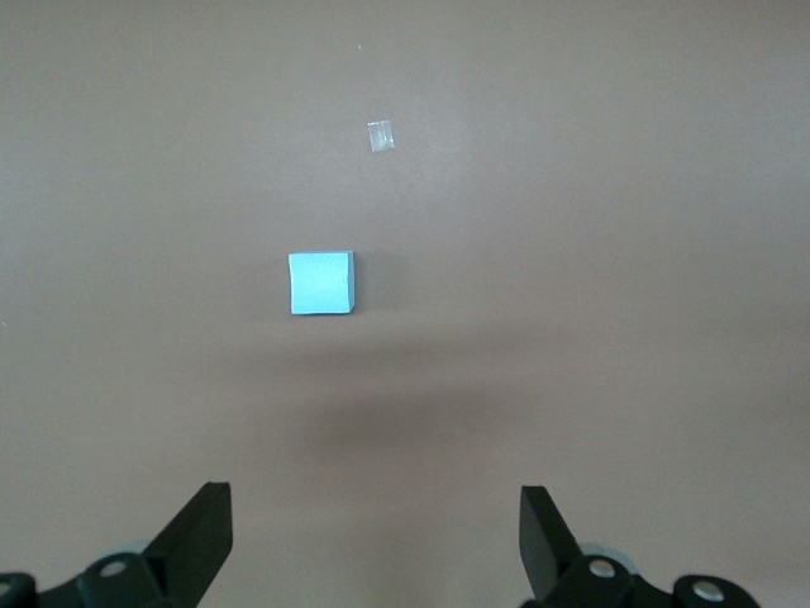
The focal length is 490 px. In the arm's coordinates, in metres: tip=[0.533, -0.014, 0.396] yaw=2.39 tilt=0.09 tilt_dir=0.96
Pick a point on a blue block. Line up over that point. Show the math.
Blue block: pixel (322, 275)
Where the gripper would land: (395, 300)
Offset right in the image ~ -0.072 m
Offset up in the image ~ 0.038 m
Image right, in the arm's axes = (cos(yaw), sin(yaw)) = (cos(2.39), sin(2.39)) = (-0.731, 0.683)
Image up, in the arm's axes = (-sin(yaw), cos(yaw)) = (-0.683, -0.731)
Move = offset right * image right + offset up * image up = -0.072 * (-0.731, 0.683) + 0.038 * (-0.683, -0.731) = (0.027, -0.077) m
Goal = tip + move = (0.533, -0.014) + (0.027, -0.077) = (0.560, -0.091) m
Distance to move = sqrt(0.027**2 + (-0.077)**2) = 0.082 m
Already lined up (within 0.02 m)? 0.082 >= 0.02, so no
